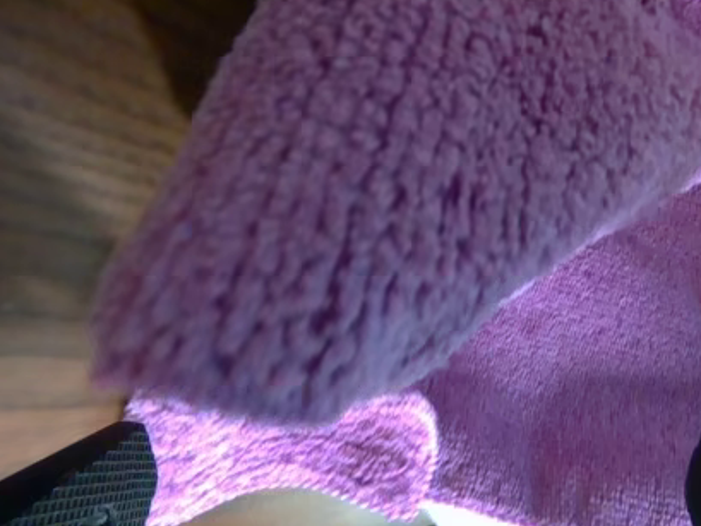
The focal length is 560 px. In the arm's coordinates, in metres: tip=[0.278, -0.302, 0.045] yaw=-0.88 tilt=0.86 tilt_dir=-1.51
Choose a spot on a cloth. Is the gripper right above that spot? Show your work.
Cloth: pixel (473, 98)
Spot straight below the gripper: (238, 263)
Error right in the picture ≈ 0.019 m
Error up in the picture ≈ 0.057 m
Picture right, in the arm's axes = (cos(yaw), sin(yaw)) = (cos(-0.88), sin(-0.88)) = (0.637, -0.771)
Picture up, in the arm's axes = (-sin(yaw), cos(yaw)) = (0.771, 0.637)
Move = error right * picture right + error up * picture up = 0.019 * (0.637, -0.771) + 0.057 * (0.771, 0.637) = (0.056, 0.022) m
New position = tip + move = (0.278, -0.302) + (0.056, 0.022) = (0.334, -0.280) m
Distance to move = sqrt(0.056^2 + 0.022^2) = 0.060 m
Lined up (within 0.02 m)? 0.060 >= 0.02, so no
